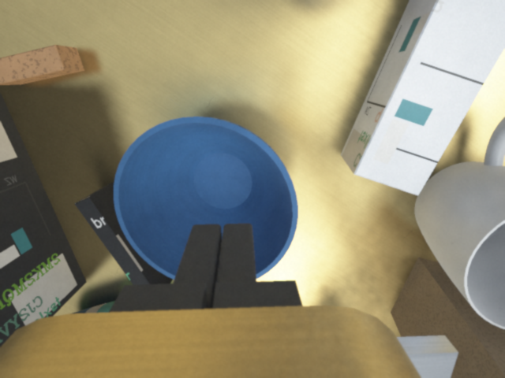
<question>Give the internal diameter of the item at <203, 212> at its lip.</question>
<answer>11.0cm</answer>
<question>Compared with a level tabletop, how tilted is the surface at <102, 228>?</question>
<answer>0 deg</answer>
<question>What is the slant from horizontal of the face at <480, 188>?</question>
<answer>87 deg</answer>
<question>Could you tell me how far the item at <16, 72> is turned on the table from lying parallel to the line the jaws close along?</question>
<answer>10 deg</answer>
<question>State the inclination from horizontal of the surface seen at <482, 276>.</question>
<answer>85 deg</answer>
